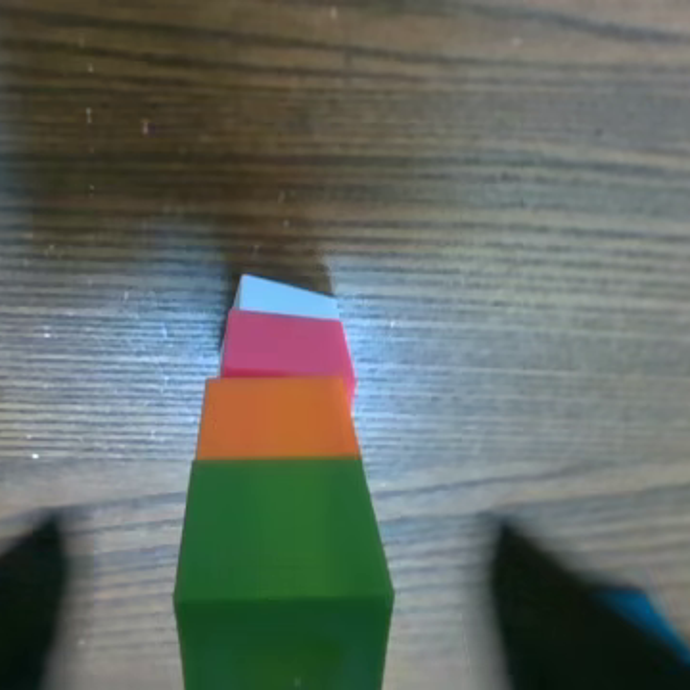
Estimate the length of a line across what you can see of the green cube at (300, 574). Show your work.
Real size ≈ 2.5 cm
Edge pixels: (179, 574), (388, 574)
Size in pixels = 388 - 179 = 209 px
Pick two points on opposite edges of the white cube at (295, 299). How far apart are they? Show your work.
Real size ≈ 2.8 cm
Edge pixels: (238, 291), (338, 305)
Size in pixels = √((338 - 238)² + (305 - 291)²) = 101 px
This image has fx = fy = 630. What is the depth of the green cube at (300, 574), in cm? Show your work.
Depth = focal length × real size / size in pixels = 630 × 2.5 / 209 = 7.5 cm
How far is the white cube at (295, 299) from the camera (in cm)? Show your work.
Depth = focal length × real size / size in pixels = 630 × 2.8 / 101 = 17.5 cm
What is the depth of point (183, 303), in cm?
16.7
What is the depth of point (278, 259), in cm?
16.3
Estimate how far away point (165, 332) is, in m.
0.171
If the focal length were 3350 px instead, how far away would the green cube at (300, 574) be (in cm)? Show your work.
Depth = focal length × real size / size in pixels = 3350 × 2.5 / 209 = 40.1 cm
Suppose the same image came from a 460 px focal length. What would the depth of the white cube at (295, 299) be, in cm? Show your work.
Depth = focal length × real size / size in pixels = 460 × 2.8 / 101 = 12.8 cm
